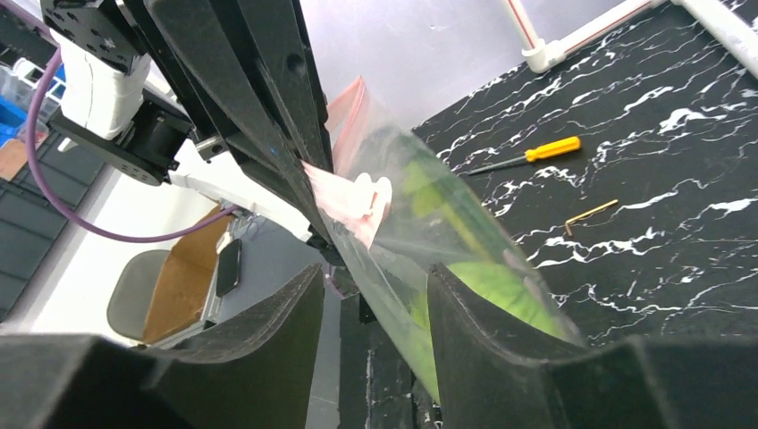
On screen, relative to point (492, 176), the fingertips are lower.
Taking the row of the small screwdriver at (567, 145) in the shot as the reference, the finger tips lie below it.
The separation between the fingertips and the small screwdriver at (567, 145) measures 0.437 metres.
